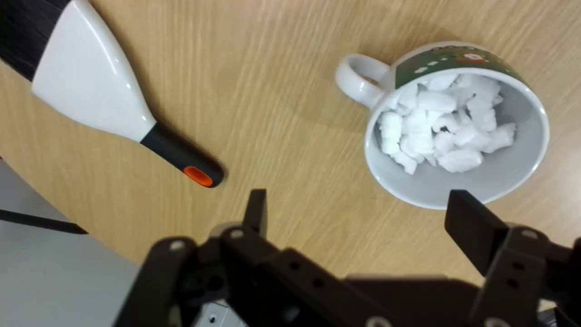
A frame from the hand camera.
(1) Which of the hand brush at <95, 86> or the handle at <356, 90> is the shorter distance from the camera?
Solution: the handle
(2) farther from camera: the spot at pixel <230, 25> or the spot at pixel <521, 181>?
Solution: the spot at pixel <230, 25>
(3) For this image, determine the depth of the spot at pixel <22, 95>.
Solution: 42.1 cm
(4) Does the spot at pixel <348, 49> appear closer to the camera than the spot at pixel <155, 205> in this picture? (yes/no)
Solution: yes
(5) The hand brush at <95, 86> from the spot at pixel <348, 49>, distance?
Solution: 26.0 cm
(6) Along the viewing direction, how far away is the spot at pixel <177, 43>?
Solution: 33.3 cm
